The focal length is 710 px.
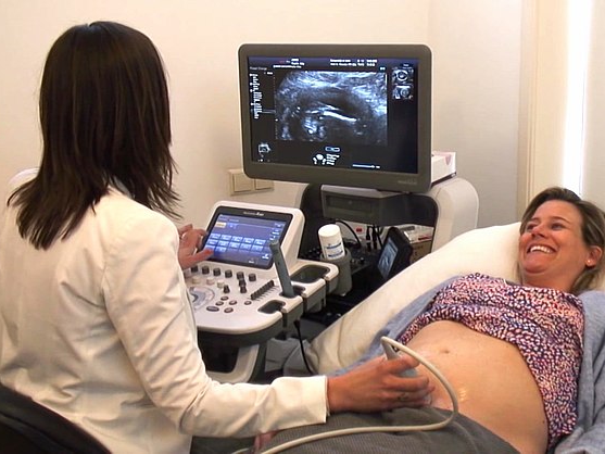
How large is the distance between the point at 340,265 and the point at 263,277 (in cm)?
21

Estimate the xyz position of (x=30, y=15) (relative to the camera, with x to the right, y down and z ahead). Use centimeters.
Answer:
(-73, -57, 191)

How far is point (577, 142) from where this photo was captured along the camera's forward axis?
2148 mm

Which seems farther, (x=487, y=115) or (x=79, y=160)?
(x=487, y=115)

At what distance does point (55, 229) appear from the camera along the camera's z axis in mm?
1056

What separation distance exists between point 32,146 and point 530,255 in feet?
4.49

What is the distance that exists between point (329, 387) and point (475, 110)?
5.44 feet

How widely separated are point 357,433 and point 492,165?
1.57 metres

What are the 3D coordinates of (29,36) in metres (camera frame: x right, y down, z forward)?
(-0.74, -0.51, 1.92)

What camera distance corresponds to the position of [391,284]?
1886 millimetres

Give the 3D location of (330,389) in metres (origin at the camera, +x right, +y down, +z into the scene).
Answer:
(0.05, 0.26, 1.16)

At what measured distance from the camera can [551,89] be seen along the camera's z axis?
210cm

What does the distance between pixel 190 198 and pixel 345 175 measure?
1.91ft

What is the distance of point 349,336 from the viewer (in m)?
1.82

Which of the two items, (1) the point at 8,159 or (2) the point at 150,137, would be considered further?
(1) the point at 8,159

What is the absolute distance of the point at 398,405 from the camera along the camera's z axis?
1.22 metres

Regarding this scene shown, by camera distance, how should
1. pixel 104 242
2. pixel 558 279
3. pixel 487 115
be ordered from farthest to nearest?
pixel 487 115 > pixel 558 279 > pixel 104 242

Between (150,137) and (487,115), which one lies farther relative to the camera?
(487,115)

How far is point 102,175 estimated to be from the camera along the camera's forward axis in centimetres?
110

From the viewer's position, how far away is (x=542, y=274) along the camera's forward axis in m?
1.77

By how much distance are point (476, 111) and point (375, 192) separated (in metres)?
0.79

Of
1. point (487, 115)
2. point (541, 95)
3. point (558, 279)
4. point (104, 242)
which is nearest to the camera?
point (104, 242)

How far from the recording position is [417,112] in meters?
1.82
